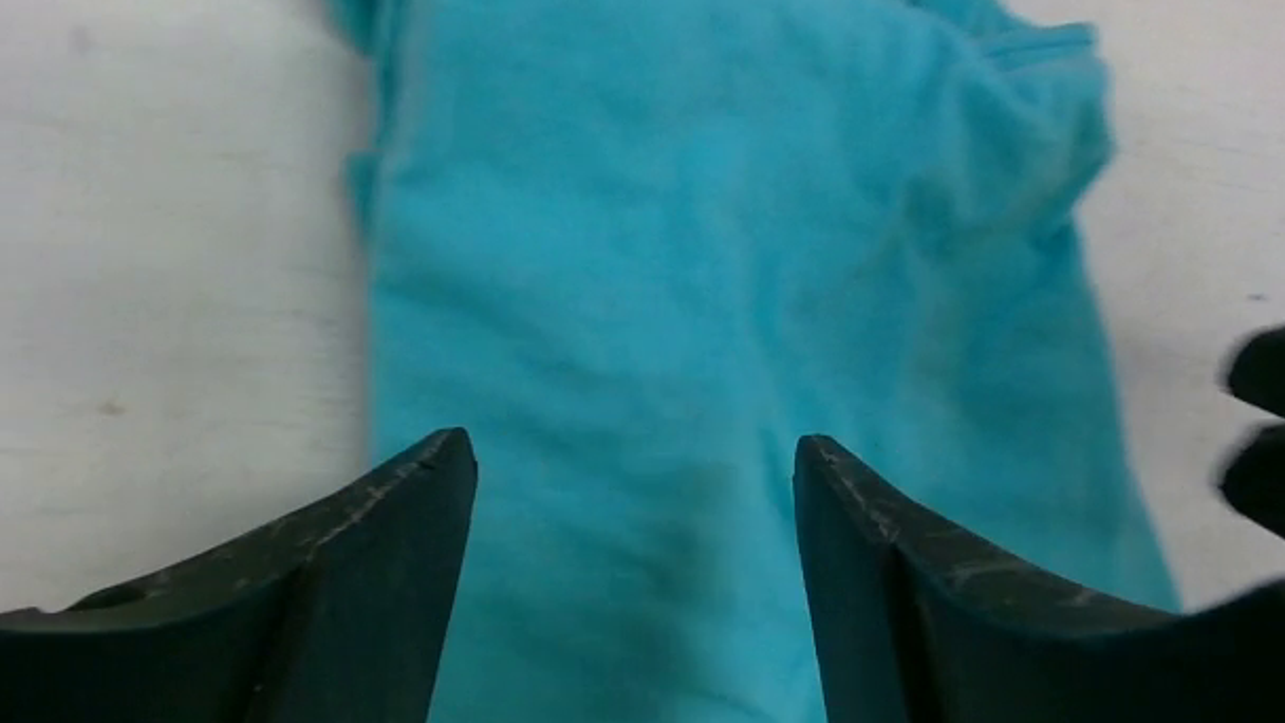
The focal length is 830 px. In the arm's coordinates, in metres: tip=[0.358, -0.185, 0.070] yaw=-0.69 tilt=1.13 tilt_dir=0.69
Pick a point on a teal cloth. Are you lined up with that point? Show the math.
Teal cloth: at (698, 212)
Going straight down, the gripper lands at: (591, 462)
Error right in the picture: about 0.020 m
Error up in the picture: about 0.054 m
Picture right, in the arm's axes = (cos(yaw), sin(yaw)) = (cos(-0.69), sin(-0.69)) = (0.771, -0.637)
Picture up, in the arm's axes = (-sin(yaw), cos(yaw)) = (0.637, 0.771)
Move = error right * picture right + error up * picture up = 0.020 * (0.771, -0.637) + 0.054 * (0.637, 0.771) = (0.050, 0.029) m
Goal = tip + move = (0.358, -0.185) + (0.050, 0.029) = (0.408, -0.156) m
Distance to move = sqrt(0.050^2 + 0.029^2) = 0.058 m
Lined up (within 0.02 m)? 0.058 >= 0.02, so no
